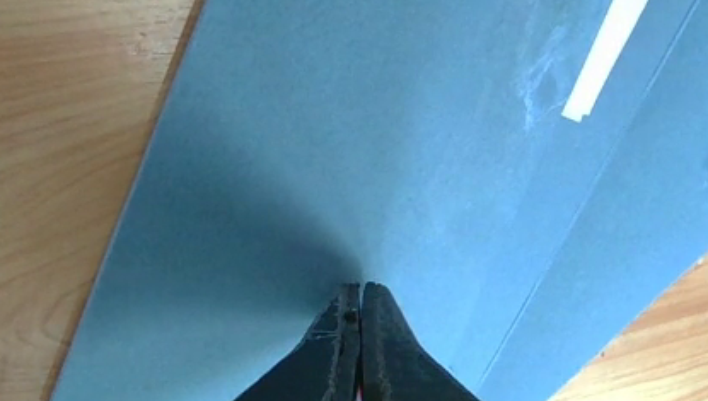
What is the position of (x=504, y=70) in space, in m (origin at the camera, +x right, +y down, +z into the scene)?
(0.029, -0.025, 0.143)

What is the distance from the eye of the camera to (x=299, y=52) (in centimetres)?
11.9

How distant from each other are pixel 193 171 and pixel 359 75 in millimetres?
32

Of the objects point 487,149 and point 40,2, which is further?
point 487,149

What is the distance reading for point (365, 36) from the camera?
0.124 meters

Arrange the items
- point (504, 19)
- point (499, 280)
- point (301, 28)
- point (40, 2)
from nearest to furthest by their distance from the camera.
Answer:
point (40, 2) < point (301, 28) < point (504, 19) < point (499, 280)

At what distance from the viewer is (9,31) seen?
0.097 m

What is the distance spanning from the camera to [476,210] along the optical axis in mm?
159

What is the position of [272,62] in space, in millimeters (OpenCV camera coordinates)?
(-13, -22, 117)

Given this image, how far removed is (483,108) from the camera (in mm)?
145

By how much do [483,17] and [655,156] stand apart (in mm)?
75

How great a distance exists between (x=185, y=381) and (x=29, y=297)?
3.6cm

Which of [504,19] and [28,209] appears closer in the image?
[28,209]

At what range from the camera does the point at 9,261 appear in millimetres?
111

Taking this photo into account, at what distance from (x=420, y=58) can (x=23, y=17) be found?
0.214 feet

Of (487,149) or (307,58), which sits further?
(487,149)

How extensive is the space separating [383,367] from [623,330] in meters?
0.147

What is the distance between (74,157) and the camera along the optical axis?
0.357ft

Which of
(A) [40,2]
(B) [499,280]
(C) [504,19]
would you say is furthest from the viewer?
(B) [499,280]

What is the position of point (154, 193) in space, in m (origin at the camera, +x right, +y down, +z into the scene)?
(-0.032, -0.001, 0.118)

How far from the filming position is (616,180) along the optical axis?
0.591 feet

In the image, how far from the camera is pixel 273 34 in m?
0.115
